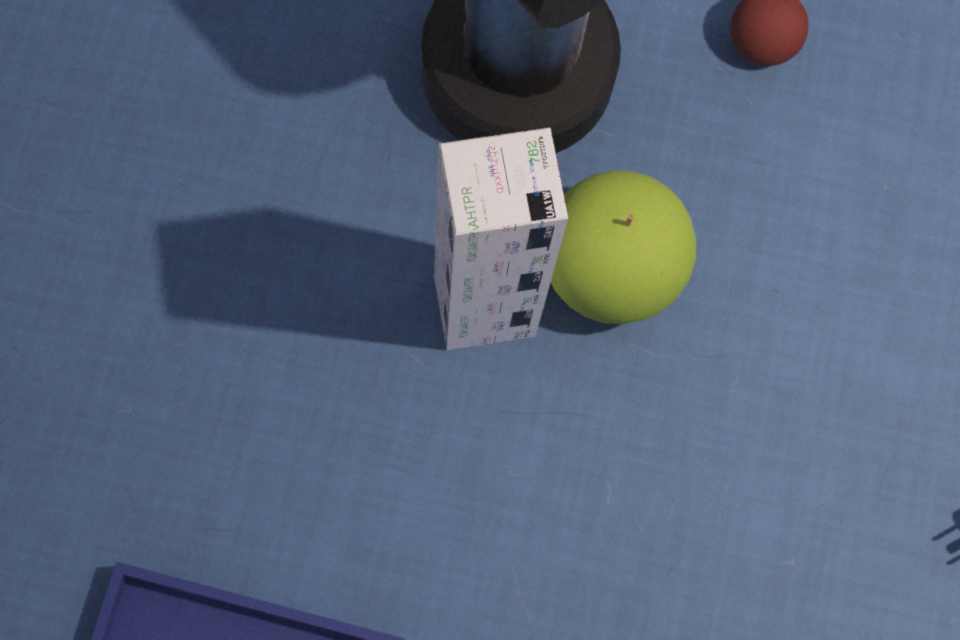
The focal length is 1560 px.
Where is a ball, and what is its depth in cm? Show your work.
Pixel: (769, 30)
Edge pixels: (731, 33), (807, 33)
Span in the image = 807 - 731 = 76 px
True span ≈ 3.8 cm
Depth = focal length · true span / span in the image = 1560 · 3.8 / 76 = 78.0 cm
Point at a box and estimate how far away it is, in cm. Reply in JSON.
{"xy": [496, 235], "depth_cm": 61.0}
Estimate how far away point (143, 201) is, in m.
0.785
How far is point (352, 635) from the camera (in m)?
0.716
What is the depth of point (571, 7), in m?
0.649
